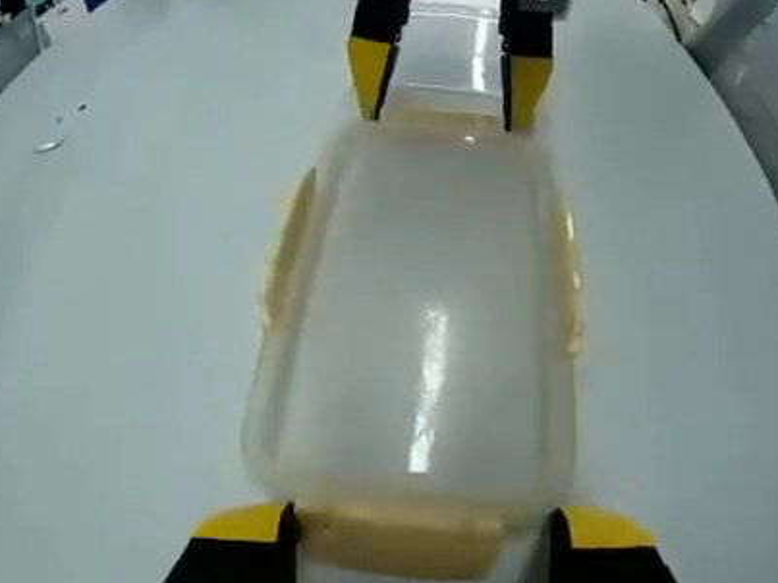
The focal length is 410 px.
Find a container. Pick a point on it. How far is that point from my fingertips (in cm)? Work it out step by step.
Where the fingertips would meet: at (419, 478), depth ≈ 12.4 cm
Container: at (410, 412), depth ≈ 13.6 cm
Forward = object depth − fingertip depth = 13.6 − 12.4 = 1.2 cm
Right of the fingertips ≈ -0.3 cm
Down from the fingertips ≈ -1.9 cm
Straight-line distance = √(forward² + right² + down²) = √(1.2² + (-0.3)² + (-1.9)²) = 2.3 cm
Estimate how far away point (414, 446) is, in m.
0.131
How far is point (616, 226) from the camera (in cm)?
17.4
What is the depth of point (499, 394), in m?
0.139
